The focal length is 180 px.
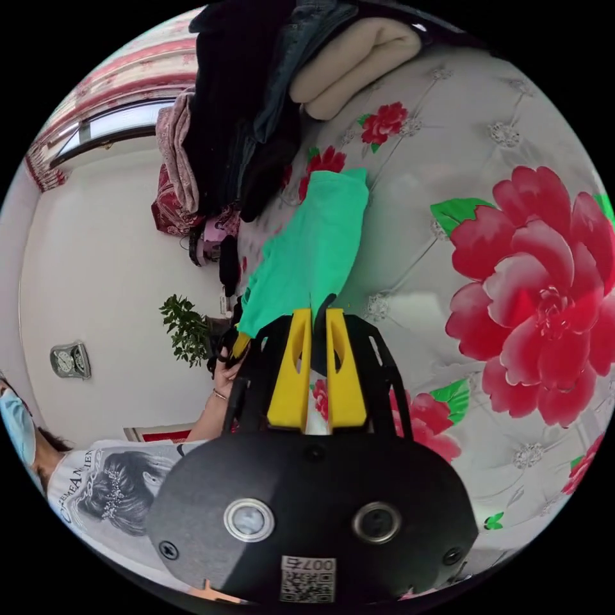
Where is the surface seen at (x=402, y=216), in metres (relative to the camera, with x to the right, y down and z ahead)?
(0.088, -0.091, 0.140)

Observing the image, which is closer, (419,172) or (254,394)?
(254,394)

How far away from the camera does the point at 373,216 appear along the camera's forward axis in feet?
0.550

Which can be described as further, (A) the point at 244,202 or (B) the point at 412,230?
(A) the point at 244,202

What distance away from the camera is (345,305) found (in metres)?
0.213

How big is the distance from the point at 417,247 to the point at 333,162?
203 mm

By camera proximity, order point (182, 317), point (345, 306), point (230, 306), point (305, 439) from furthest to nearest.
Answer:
point (230, 306), point (182, 317), point (345, 306), point (305, 439)

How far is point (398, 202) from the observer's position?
14.1cm

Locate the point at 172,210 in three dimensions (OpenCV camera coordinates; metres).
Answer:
(-0.788, -0.598, 0.753)

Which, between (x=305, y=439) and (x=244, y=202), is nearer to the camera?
(x=305, y=439)

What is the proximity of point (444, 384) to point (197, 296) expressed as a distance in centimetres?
136.5

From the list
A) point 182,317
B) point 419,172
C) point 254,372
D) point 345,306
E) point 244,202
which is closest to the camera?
point 254,372

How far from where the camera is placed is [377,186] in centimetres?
15.9

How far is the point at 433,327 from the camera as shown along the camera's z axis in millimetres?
124

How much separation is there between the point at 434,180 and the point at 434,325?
0.125m

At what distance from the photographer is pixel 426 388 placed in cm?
12.5

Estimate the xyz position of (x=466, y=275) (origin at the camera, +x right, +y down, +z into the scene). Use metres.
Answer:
(0.114, -0.028, 0.098)

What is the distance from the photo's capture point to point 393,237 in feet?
0.498

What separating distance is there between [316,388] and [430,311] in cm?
21.6

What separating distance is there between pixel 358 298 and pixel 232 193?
0.518 metres

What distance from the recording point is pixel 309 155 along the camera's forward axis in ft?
0.885

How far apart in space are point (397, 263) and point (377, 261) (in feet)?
0.079

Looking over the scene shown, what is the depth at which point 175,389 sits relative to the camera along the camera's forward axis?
1037 millimetres
